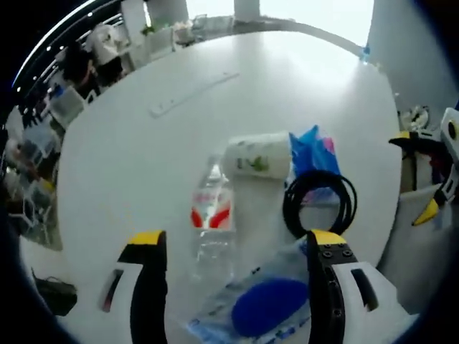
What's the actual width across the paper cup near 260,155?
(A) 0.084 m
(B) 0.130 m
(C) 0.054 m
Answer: C
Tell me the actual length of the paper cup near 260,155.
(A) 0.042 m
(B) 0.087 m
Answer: B
